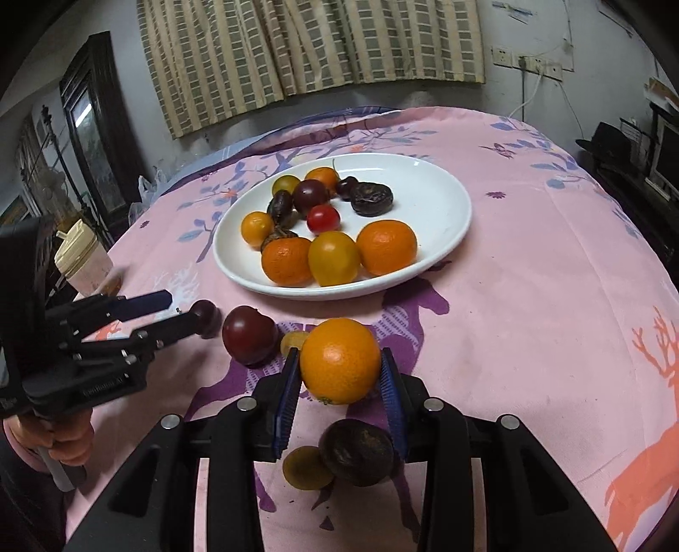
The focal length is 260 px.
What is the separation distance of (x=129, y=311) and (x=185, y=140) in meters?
1.376

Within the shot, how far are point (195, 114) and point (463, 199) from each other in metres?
1.230

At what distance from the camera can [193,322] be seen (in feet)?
0.544

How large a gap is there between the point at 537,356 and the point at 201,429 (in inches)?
7.22

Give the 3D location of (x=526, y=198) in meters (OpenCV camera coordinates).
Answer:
(0.218, -0.108, 0.239)

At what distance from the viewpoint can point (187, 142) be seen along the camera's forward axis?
1.062 metres

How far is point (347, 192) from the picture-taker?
276mm

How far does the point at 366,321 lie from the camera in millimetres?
181

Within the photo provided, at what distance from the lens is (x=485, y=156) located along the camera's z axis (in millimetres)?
338

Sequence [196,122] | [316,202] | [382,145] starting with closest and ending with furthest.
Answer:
1. [316,202]
2. [382,145]
3. [196,122]

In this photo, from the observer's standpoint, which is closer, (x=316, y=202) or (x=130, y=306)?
(x=130, y=306)

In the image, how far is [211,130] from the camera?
101.1cm

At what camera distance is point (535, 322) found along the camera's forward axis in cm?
14.6

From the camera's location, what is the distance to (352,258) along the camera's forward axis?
0.172 m

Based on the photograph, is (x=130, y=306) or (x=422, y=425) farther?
(x=130, y=306)

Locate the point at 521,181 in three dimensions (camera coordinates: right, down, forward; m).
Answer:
(0.239, -0.143, 0.265)

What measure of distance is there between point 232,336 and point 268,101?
3.104 ft
